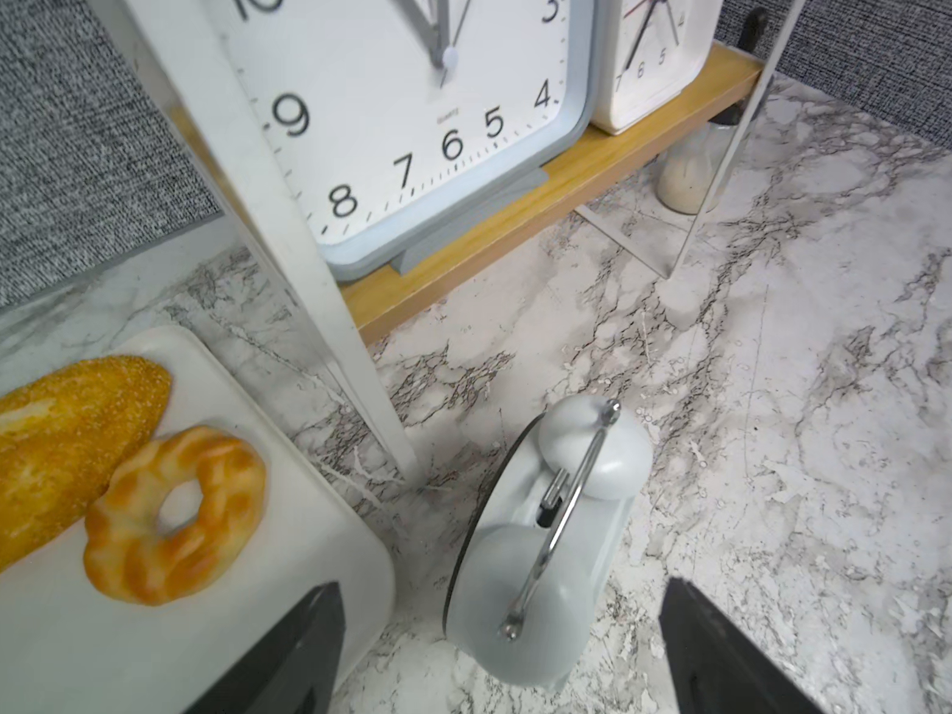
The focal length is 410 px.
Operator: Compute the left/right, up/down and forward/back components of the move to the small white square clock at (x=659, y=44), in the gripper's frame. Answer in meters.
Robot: right by 0.075 metres, up by 0.129 metres and forward by 0.169 metres
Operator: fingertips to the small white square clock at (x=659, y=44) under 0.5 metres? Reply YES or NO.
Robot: YES
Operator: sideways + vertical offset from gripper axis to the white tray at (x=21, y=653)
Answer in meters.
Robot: left by 0.265 metres and down by 0.145 metres
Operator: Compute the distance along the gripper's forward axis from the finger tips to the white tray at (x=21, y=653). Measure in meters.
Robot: 0.075 metres
